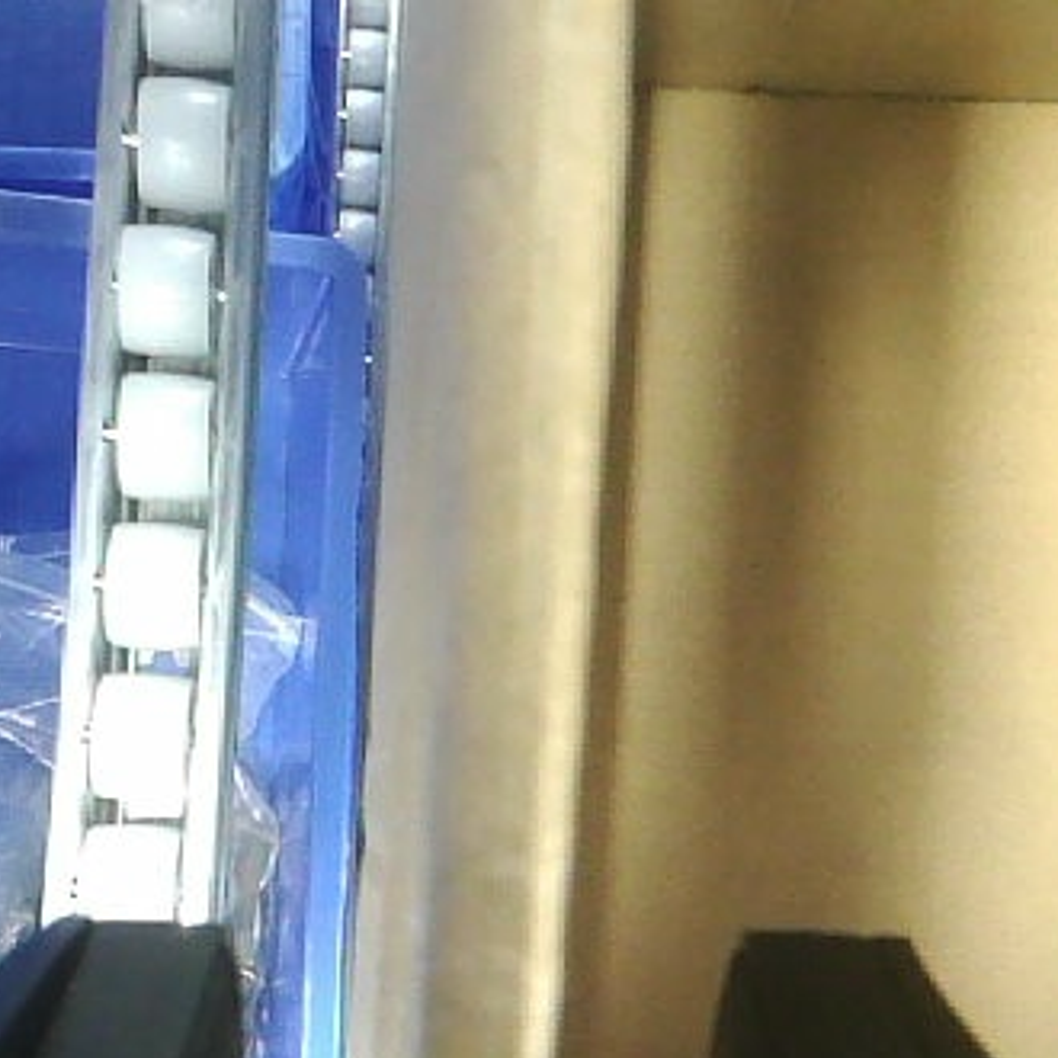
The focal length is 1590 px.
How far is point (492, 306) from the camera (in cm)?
9.1
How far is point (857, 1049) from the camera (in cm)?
10.4
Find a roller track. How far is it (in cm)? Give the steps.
Pixel: (152, 482)
Endpoints: (77, 452), (244, 462)
Size in pixels = sqrt((244 - 77)^2 + (462 - 452)^2) = 167 px
Real size: about 4.2 cm
Depth = focal length * real size / size in pixels = 1590 * 4.2 / 167 = 40.0 cm
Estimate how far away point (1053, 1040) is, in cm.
33.3
